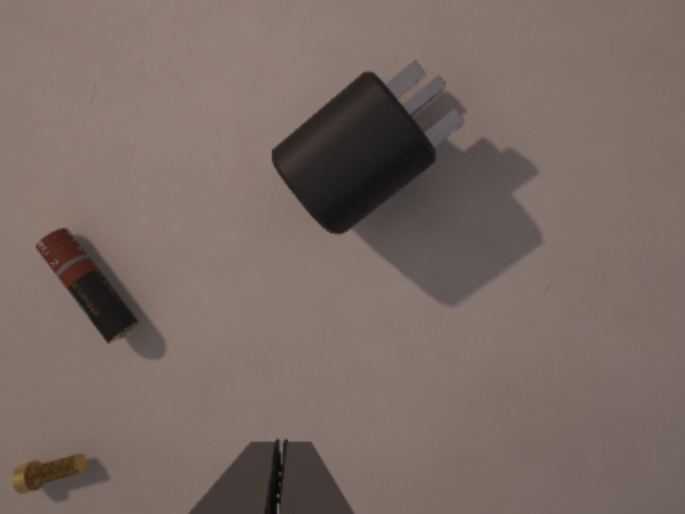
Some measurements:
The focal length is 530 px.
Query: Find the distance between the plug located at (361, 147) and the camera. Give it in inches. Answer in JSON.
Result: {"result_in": 6.3}
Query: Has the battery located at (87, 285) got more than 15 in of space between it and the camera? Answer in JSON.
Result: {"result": false}
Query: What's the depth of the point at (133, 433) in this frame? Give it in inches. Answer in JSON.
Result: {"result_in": 9.1}
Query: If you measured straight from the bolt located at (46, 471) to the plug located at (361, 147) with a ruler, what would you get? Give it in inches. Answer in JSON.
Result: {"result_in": 7.7}
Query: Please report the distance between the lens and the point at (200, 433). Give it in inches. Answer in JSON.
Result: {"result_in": 9.0}
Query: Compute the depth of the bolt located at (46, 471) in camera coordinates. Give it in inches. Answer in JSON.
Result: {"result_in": 9.0}
